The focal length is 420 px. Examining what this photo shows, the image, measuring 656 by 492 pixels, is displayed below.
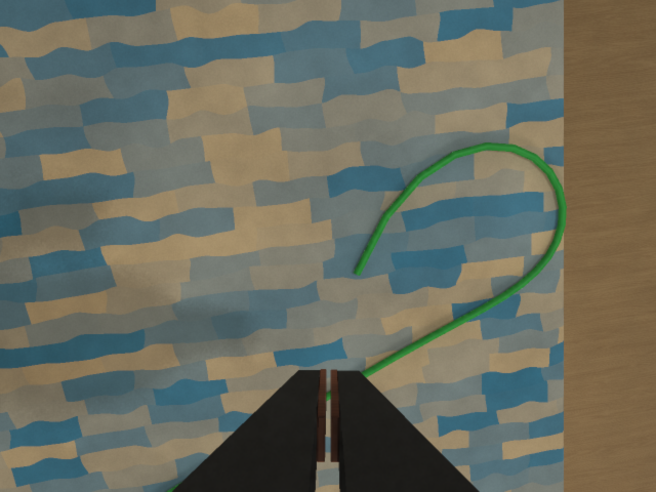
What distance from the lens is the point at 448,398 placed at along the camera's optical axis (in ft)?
0.984

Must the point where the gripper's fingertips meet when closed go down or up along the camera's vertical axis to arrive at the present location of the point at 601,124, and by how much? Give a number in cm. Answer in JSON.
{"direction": "up", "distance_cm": 37.4}

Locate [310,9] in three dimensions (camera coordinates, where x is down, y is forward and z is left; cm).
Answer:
(-13.4, 24.2, 1.0)

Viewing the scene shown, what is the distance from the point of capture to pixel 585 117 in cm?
112.9

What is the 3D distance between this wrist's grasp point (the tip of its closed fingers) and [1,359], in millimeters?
238

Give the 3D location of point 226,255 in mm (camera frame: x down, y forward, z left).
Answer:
(6, 266, 64)

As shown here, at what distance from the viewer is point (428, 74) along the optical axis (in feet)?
0.834

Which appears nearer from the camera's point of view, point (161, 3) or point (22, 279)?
point (161, 3)

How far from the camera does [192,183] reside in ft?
0.838

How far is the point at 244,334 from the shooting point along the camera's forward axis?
27.7 centimetres

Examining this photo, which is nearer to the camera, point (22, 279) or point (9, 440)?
point (22, 279)

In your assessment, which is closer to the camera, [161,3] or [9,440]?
[161,3]

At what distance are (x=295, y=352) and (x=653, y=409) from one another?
1.547 meters

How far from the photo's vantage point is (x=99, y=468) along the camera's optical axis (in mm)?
288

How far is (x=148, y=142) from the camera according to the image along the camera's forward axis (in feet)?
0.815

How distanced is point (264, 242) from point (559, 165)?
19.4 centimetres

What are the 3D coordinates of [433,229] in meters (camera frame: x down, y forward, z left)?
(-0.011, 0.274, -0.068)

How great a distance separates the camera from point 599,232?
1.198m

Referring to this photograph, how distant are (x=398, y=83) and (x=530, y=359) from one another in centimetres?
20.8

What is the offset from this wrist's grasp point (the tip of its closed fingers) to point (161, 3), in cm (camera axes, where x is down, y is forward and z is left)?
(-18.3, 8.6, 9.2)

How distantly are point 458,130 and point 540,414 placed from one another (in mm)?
213

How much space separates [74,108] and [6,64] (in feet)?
0.132

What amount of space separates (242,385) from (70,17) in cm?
23.9

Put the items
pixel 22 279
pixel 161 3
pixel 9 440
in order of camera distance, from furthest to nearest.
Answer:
1. pixel 9 440
2. pixel 22 279
3. pixel 161 3

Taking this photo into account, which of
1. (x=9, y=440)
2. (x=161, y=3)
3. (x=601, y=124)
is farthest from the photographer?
(x=601, y=124)

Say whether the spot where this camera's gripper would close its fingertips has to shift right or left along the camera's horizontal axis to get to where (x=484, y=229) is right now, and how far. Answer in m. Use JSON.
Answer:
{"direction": "right", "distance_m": 0.102}

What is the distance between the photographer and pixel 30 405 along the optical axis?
0.274m
